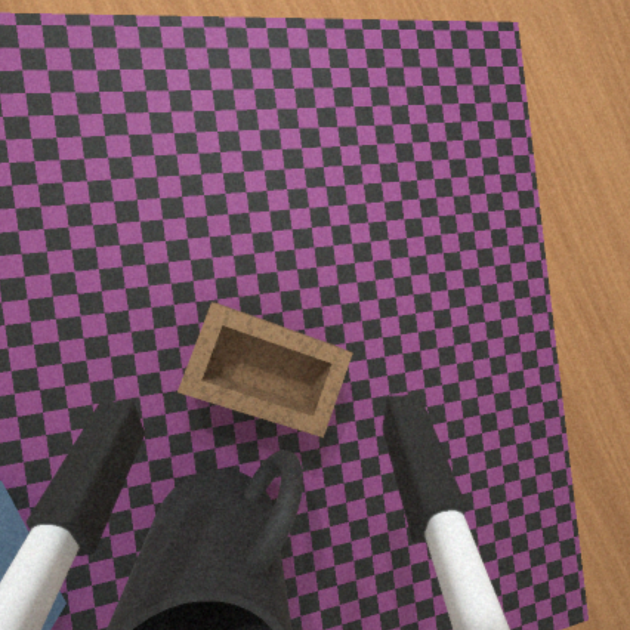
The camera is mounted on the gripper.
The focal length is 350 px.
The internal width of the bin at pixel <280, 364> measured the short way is 29 mm.
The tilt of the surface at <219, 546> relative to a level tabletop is 90°.
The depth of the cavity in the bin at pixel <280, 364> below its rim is 24 mm.
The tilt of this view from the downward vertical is 11°.
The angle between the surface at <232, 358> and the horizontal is 0°.
